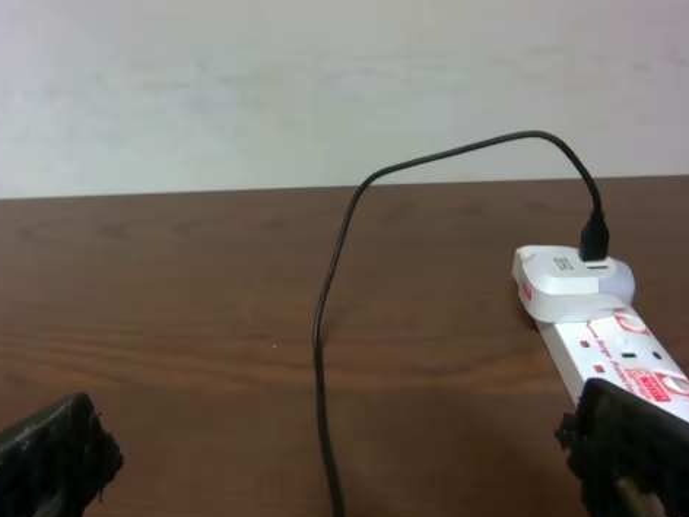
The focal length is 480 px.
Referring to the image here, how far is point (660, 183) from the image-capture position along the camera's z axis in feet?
1.876

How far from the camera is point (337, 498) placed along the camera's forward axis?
252 millimetres

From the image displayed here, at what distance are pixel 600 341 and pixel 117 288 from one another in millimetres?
404

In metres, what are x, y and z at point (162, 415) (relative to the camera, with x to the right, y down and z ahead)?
(-0.120, 0.104, 0.308)

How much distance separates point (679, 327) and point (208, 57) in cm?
53.2

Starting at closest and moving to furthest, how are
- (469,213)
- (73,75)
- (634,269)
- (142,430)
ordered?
(142,430) → (634,269) → (469,213) → (73,75)

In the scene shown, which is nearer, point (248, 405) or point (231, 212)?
point (248, 405)

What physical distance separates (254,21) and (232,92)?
85mm

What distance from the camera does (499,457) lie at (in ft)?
0.882

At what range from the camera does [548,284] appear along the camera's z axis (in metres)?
0.323

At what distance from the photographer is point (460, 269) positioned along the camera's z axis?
431mm

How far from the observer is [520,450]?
272 mm

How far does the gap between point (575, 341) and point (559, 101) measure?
351mm

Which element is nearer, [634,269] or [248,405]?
[248,405]

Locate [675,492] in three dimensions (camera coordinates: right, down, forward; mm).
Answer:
(48, 34, 70)

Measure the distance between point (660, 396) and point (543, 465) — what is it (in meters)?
0.077

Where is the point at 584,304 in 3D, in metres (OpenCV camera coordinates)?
(0.160, 0.031, 0.322)

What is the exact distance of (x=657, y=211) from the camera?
0.508 meters

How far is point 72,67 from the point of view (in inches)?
21.99

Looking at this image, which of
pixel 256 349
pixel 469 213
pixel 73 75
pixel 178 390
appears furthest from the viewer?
pixel 73 75

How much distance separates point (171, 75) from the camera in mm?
558

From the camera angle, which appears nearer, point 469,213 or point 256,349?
point 256,349

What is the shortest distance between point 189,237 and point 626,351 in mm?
422
